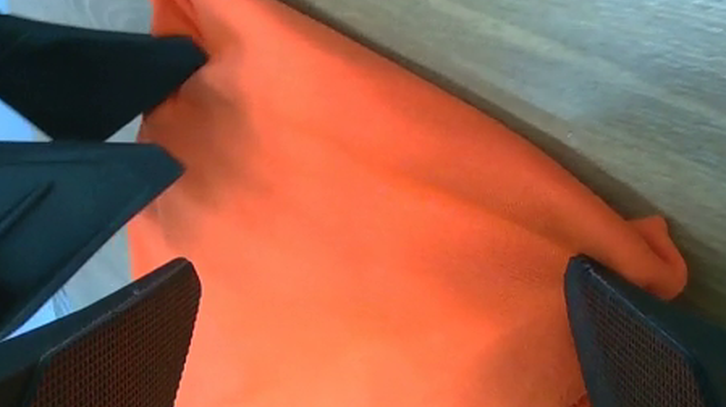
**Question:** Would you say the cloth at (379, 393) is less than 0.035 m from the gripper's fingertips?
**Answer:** No

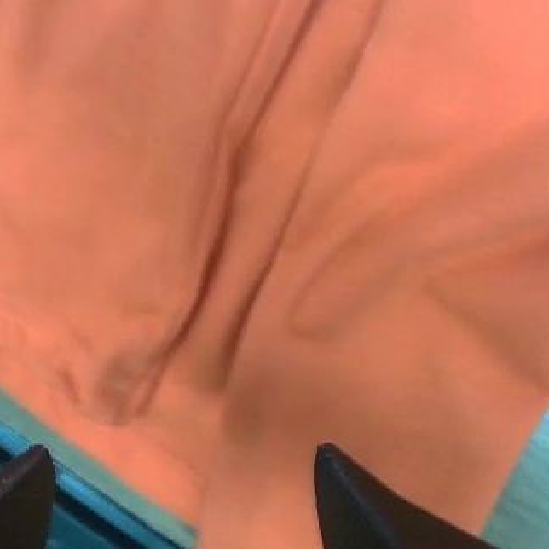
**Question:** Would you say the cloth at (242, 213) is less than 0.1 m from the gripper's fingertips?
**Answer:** Yes

